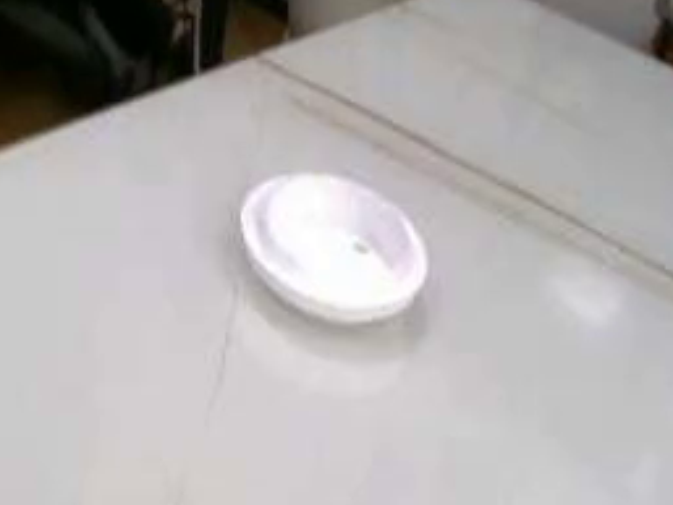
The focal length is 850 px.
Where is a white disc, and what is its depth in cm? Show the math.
Pixel: (333, 242)
Opposite edges: (241, 203), (419, 292)
Size in the image = sqrt((419 - 241)^2 + (292 - 203)^2) = 199 px
Actual size ≈ 9.1 cm
Depth = focal length * actual size / size in the image = 850 * 9.1 / 199 = 38.9 cm
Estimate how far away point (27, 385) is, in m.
0.318
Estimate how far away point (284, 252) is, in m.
0.400
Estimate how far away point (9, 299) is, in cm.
35.2
